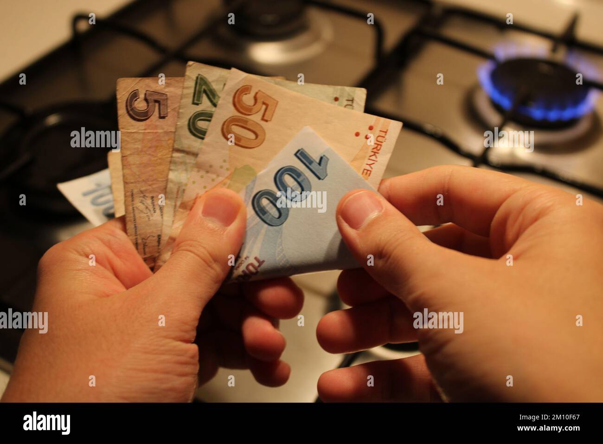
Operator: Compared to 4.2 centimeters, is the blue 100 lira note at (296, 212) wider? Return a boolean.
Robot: True
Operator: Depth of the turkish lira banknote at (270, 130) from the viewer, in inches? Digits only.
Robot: 12.4
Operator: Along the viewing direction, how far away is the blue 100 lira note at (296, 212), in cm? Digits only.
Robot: 30.8
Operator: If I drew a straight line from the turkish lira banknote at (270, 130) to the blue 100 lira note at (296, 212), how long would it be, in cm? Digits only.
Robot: 3.6
